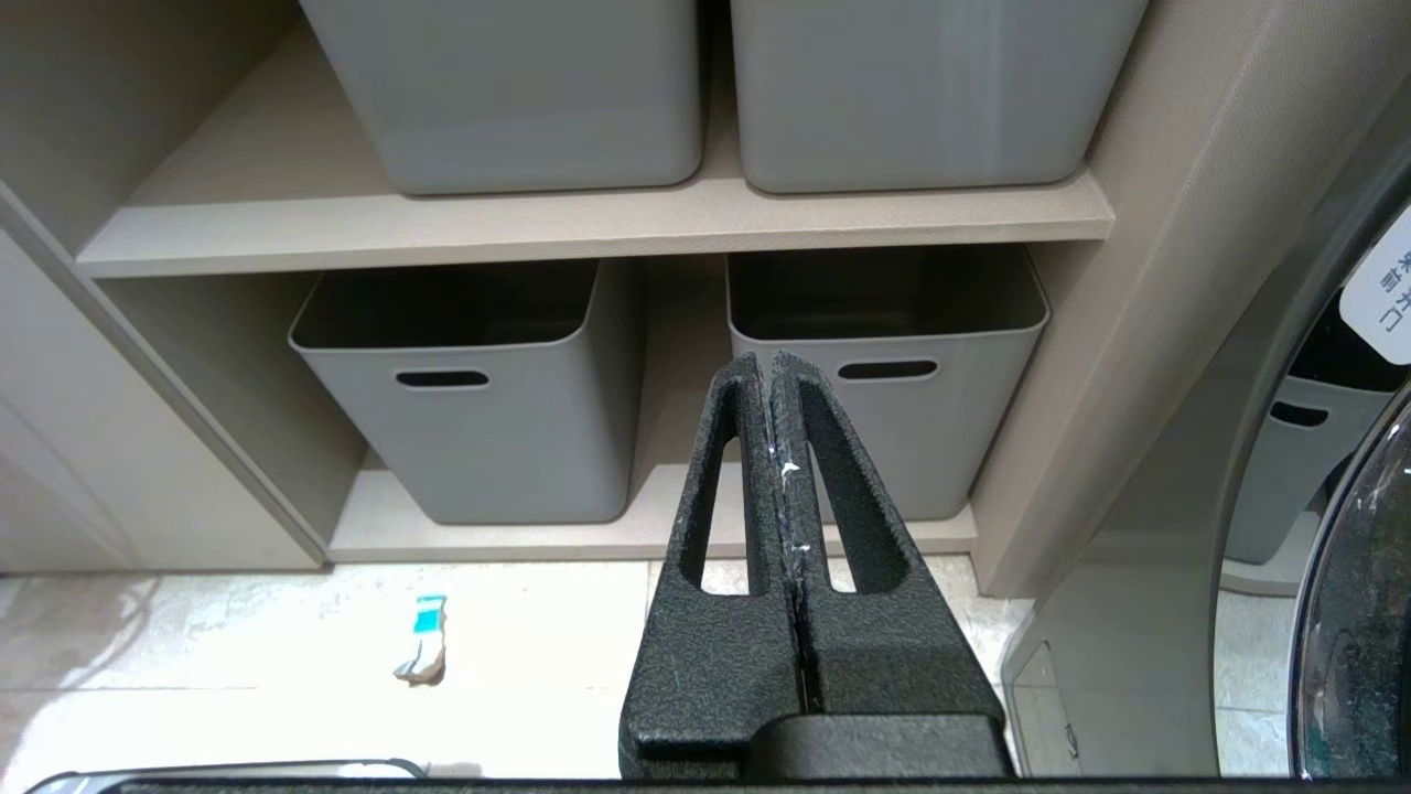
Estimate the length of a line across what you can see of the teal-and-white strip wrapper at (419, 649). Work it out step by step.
Physical size ≈ 9.9 cm
Edges: (418, 684), (423, 595)
Size in pixels = √((423 − 418)² + (684 − 595)²) = 89 px
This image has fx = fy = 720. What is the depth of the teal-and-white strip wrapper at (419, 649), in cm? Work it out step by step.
Distance = focal length × physical size ÷ size in pixels = 720 × 9.9 ÷ 89 = 80.1 cm
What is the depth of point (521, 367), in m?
0.595
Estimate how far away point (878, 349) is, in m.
0.564
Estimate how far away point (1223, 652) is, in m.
0.371
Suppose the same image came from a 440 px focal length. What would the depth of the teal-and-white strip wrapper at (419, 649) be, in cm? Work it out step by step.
Distance = focal length × physical size ÷ size in pixels = 440 × 9.9 ÷ 89 = 48.9 cm
